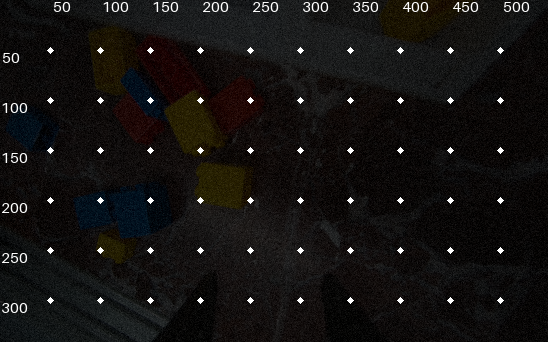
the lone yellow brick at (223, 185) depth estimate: 16 centimeters
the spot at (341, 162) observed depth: 17 centimeters
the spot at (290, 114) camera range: 18 centimeters
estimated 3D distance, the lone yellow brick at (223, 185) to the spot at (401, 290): 18 centimeters
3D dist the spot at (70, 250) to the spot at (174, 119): 21 centimeters
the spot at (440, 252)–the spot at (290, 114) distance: 17 centimeters
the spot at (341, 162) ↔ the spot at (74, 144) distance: 28 centimeters
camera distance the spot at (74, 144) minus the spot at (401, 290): 4 centimeters
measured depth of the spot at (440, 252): 17 centimeters
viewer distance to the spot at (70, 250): 22 centimeters
